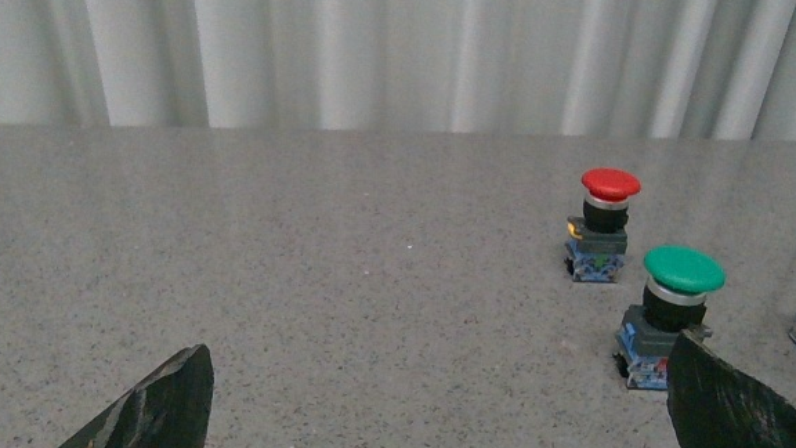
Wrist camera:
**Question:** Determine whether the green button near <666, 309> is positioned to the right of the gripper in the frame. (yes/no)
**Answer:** yes

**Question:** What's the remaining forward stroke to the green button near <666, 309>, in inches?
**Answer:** Around 5.9 inches to go.

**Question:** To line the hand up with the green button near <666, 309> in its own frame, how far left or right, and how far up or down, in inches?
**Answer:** It's 5.5 inches to the right and 4.2 inches down in the gripper's frame.

